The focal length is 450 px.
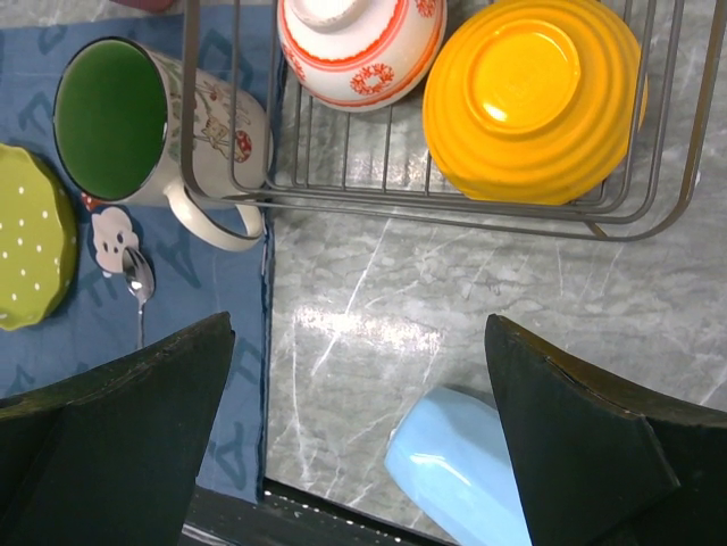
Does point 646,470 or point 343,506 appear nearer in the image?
point 646,470

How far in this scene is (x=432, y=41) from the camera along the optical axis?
27.4 cm

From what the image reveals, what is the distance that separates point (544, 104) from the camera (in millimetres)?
221

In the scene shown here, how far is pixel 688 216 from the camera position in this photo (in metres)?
0.264

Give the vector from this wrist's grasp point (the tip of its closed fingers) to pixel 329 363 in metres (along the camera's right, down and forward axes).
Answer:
(-0.029, 0.056, 0.211)

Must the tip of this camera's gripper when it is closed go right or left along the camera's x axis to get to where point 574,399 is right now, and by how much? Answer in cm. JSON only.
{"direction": "right", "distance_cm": 4.3}

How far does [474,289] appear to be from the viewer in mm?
313

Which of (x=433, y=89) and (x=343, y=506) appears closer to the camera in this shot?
(x=433, y=89)

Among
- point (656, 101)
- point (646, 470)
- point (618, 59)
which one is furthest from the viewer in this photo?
point (656, 101)

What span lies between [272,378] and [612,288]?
10.66 inches

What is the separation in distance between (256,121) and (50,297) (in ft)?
0.990

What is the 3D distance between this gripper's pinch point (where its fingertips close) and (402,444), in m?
0.151

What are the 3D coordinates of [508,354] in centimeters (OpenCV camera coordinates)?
(3.7, 2.3, 12.3)

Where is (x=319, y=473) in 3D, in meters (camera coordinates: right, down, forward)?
(-0.044, 0.170, 0.373)

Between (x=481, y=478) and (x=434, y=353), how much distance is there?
98mm

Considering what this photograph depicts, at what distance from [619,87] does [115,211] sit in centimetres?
42.0

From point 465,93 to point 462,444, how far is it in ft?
0.641

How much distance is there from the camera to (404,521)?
0.347m

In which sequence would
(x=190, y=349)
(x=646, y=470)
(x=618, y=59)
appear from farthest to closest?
(x=618, y=59) → (x=190, y=349) → (x=646, y=470)

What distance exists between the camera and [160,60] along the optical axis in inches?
10.56

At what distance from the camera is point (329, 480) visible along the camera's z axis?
0.369 m

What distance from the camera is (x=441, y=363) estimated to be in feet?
1.070

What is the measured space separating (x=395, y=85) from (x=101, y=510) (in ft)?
0.870

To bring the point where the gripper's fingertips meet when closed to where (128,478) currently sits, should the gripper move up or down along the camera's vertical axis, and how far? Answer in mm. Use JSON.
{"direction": "down", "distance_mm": 23}

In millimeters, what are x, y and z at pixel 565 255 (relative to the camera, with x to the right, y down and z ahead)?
(125, -10, 290)

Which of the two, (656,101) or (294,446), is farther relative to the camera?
(294,446)

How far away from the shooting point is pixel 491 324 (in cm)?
14.2
